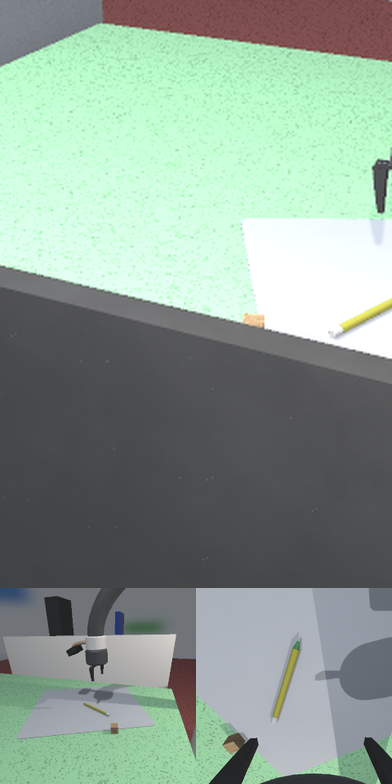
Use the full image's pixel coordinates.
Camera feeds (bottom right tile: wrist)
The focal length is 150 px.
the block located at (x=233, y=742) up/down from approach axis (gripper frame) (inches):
down by 3.6
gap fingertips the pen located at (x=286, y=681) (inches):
4.5
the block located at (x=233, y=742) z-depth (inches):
9.4
